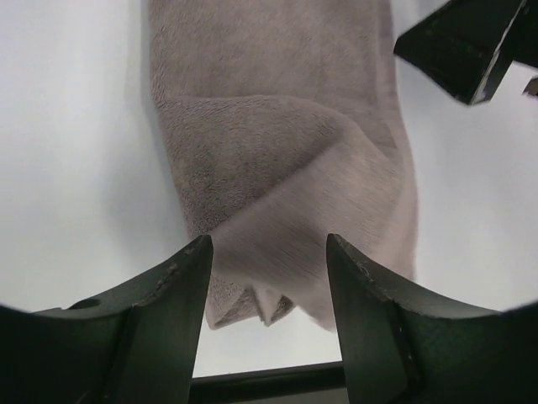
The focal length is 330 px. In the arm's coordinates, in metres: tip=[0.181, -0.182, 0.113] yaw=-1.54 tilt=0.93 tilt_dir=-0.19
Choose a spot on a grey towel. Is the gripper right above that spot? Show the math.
Grey towel: at (278, 160)
Going straight down, the gripper lands at: (245, 230)
Error right in the image ≈ 0.025 m
Error up in the image ≈ 0.045 m
Image right, in the arm's axes = (cos(yaw), sin(yaw)) = (cos(-1.54), sin(-1.54)) = (0.031, -1.000)
Image up, in the arm's axes = (-sin(yaw), cos(yaw)) = (1.000, 0.031)
Move = error right × image right + error up × image up = 0.025 × (0.031, -1.000) + 0.045 × (1.000, 0.031) = (0.046, -0.024) m
Goal = tip + move = (0.181, -0.182) + (0.046, -0.024) = (0.227, -0.206) m
Distance to move = √(0.046² + (-0.024)²) = 0.052 m
Lined up (within 0.02 m)? 0.052 ≥ 0.02, so no
